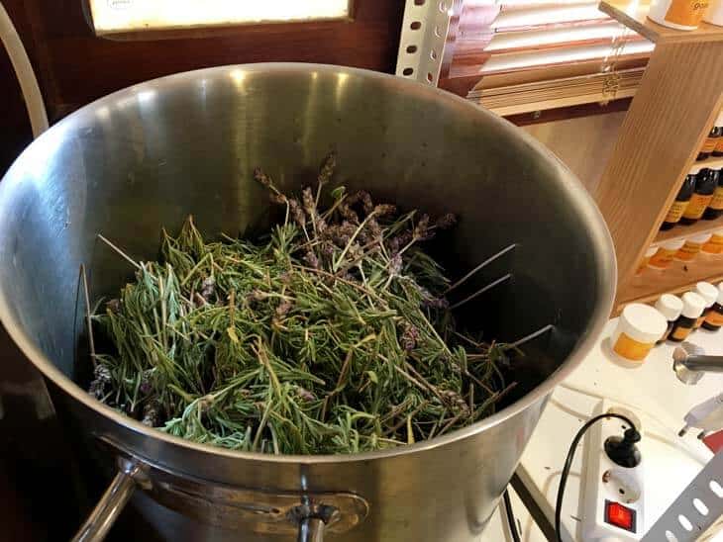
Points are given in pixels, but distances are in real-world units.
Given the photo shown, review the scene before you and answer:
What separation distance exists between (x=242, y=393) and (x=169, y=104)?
31 cm

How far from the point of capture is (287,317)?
61cm

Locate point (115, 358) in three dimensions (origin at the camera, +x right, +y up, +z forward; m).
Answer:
(-0.24, -0.09, 0.63)

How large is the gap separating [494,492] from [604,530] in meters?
0.29

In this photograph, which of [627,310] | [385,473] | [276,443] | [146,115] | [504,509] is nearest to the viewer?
[385,473]

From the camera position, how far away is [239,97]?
69 centimetres

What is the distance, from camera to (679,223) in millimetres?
1075

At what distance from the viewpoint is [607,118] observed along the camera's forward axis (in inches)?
43.1

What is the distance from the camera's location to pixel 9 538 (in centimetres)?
57

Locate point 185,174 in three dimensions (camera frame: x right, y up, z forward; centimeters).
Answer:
(-19, 11, 71)

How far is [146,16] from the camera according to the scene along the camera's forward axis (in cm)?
68

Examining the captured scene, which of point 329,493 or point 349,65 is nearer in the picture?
point 329,493

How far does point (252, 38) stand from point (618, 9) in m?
0.50

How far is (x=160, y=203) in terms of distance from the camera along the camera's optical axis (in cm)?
70

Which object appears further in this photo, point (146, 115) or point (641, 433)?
point (641, 433)

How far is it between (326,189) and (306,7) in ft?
0.69

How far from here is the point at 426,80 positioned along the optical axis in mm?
849

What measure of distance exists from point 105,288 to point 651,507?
0.68 meters

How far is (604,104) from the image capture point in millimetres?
1043

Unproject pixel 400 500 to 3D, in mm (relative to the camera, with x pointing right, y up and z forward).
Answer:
(26, -153, 425)

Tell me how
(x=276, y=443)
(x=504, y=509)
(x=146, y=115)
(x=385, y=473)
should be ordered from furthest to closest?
1. (x=504, y=509)
2. (x=146, y=115)
3. (x=276, y=443)
4. (x=385, y=473)

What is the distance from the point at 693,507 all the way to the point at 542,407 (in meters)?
0.17

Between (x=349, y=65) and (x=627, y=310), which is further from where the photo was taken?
(x=627, y=310)
